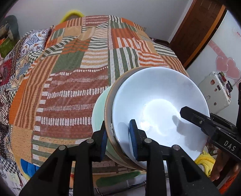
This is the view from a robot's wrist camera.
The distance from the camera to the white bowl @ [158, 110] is 148 mm.
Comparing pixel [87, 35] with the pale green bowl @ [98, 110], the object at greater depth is pixel [87, 35].
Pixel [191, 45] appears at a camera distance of 1307 mm.
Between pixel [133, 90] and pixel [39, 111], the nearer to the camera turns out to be pixel [133, 90].
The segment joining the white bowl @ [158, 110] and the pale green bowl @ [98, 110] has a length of 99 mm.
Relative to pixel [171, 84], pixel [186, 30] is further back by 1103 mm.
